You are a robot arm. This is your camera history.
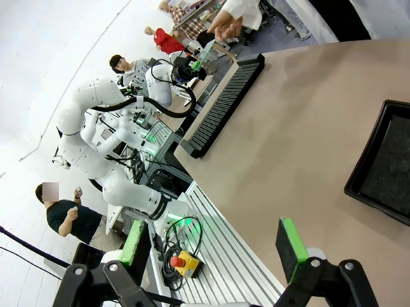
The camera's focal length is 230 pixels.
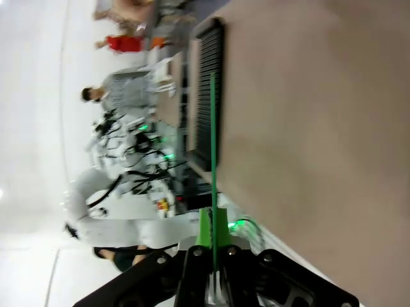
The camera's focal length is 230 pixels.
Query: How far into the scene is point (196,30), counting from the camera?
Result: 0.73 metres
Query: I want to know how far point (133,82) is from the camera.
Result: 2.67 metres
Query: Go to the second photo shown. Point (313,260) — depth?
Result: 0.37 metres
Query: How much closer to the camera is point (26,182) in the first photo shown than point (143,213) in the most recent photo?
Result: 1.18 metres
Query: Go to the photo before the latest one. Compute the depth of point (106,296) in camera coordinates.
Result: 0.09 metres
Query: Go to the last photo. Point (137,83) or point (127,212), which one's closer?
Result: Point (137,83)
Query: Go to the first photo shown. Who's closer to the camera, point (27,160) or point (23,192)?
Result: Point (23,192)
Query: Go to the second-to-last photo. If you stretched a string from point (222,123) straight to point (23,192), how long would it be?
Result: 3.83 metres
